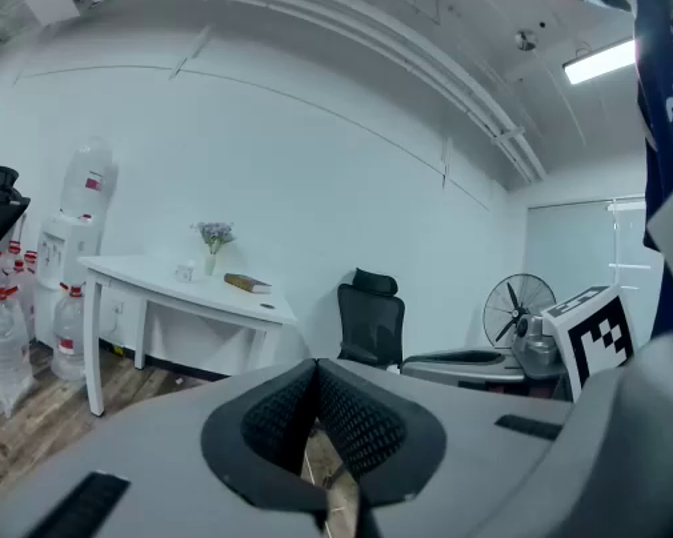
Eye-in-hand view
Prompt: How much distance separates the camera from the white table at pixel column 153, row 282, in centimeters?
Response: ~57.3 cm.

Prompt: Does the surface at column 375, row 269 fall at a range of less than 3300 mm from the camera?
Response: Yes.

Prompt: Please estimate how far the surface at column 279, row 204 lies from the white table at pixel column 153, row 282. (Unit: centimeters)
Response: ~92.2 cm.

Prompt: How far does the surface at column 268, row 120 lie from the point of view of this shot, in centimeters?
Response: ~121.0 cm.

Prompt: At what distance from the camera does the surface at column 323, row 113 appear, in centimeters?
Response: ~135.4 cm.

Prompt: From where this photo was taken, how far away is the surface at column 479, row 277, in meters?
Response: ~2.142 m.

